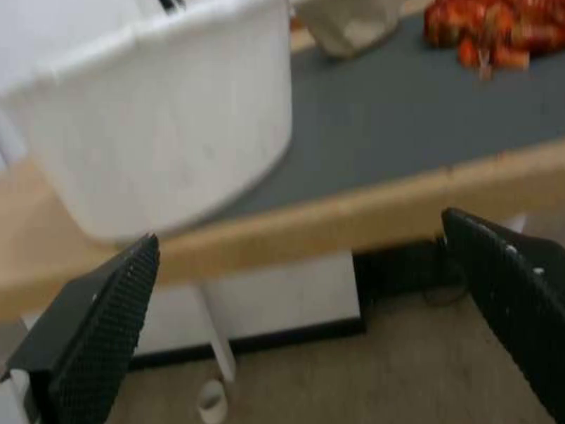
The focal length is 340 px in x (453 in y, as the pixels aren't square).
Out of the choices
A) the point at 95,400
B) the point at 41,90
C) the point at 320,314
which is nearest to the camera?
the point at 95,400

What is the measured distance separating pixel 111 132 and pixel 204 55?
0.186 ft

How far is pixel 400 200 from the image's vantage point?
0.583ft

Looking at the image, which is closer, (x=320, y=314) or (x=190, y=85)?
(x=190, y=85)

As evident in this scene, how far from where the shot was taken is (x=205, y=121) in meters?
0.188

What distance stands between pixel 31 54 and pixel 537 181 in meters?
1.077

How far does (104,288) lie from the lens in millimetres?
88

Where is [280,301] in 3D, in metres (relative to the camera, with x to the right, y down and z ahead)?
(-0.009, 0.222, 1.143)

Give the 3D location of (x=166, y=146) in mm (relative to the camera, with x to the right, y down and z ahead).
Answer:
(-63, -27, 183)

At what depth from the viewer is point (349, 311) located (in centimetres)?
112.8

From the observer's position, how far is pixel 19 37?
83.7 centimetres

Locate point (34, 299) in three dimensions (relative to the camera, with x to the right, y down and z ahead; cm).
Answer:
(-17.5, 4.7, 23.3)

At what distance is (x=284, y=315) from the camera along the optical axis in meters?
1.164

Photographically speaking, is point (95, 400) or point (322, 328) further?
point (322, 328)

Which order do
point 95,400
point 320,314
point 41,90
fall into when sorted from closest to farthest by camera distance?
1. point 95,400
2. point 41,90
3. point 320,314

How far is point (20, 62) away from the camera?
860mm

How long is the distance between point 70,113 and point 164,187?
0.055m

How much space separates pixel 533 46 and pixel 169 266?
283 millimetres

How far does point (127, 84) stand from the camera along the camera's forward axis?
6.39 inches

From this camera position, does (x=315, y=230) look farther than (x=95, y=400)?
Yes

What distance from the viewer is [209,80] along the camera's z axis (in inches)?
7.07

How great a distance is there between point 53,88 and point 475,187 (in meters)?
0.208
